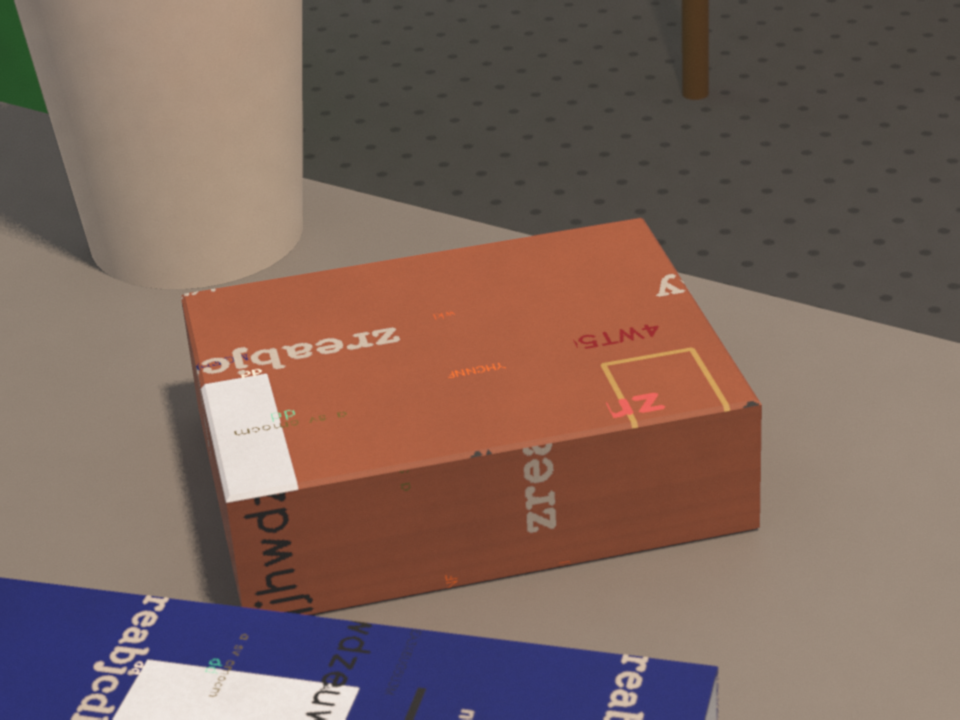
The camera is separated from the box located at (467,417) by 36 cm.
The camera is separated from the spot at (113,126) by 44 cm.
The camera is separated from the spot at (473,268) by 41 cm.
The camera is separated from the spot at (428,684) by 30 cm.
